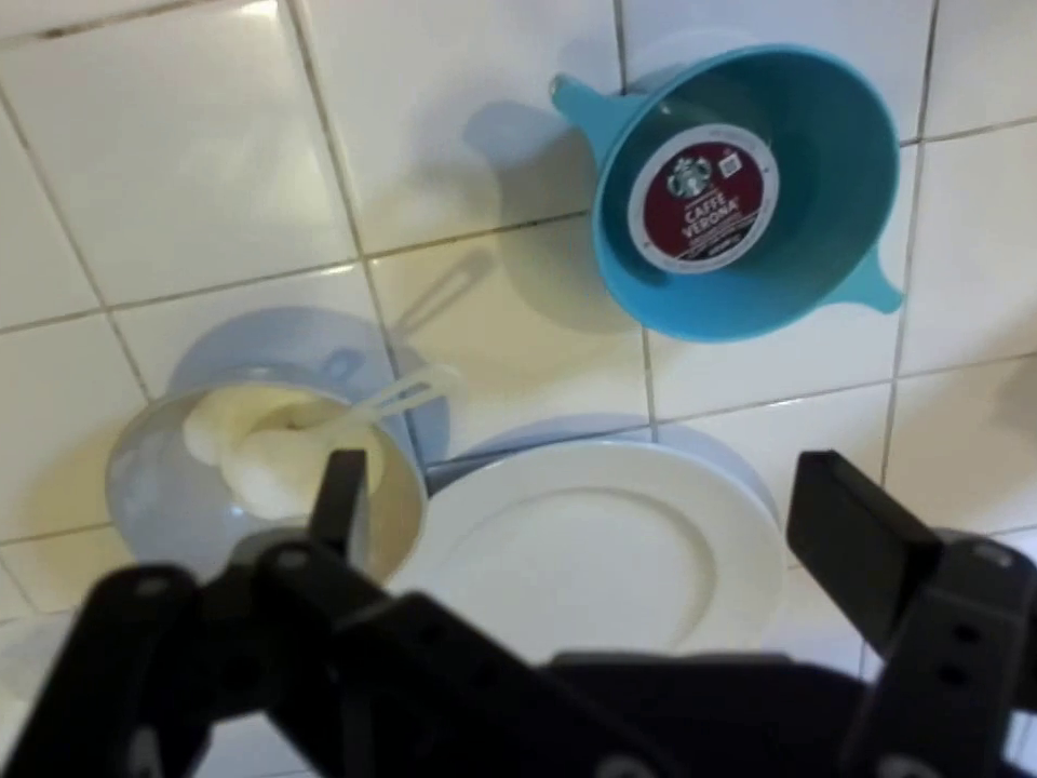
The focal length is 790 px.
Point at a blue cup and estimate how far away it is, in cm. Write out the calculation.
Pixel: (854, 162)
Edges: (715, 57), (757, 337)
Apparent span = √((757 − 715)² + (337 − 57)²) = 283 px
Physical span ≈ 9.8 cm
Depth = focal length × physical span ÷ apparent span = 790 × 9.8 ÷ 283 = 27.4 cm
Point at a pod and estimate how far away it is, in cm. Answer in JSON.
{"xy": [703, 200], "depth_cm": 26.8}
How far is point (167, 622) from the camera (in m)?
0.10
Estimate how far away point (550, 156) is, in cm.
30.6
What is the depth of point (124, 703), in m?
0.09
